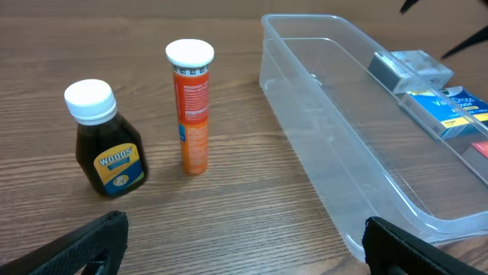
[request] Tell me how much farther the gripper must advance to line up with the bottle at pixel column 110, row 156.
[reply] approx. 10.1cm
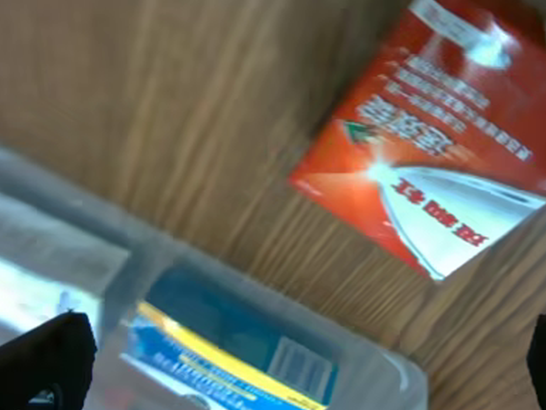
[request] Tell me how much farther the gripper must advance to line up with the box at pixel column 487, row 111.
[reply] approx. 5.4cm
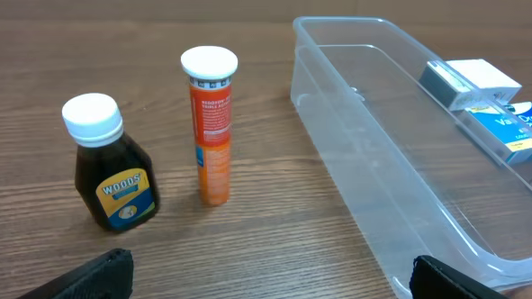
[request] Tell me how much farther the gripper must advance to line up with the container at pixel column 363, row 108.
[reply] approx. 15.4cm
